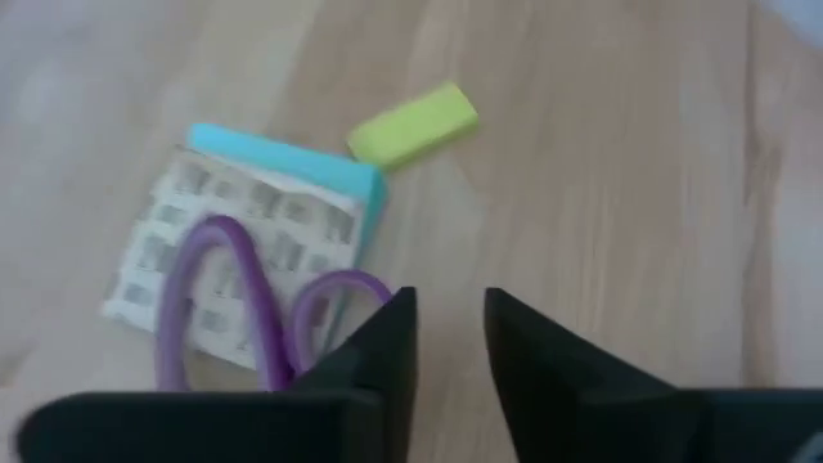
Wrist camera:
the small patterned card in-plane TCP correction = Left by 1.9 in, up by 0.5 in
forward TCP travel left to the yellow eraser = 2.8 in
forward distance from the gripper tips along the gripper's pointing direction to the small patterned card = 1.5 in
tool tip to the purple-handled scissors = 2.3 in
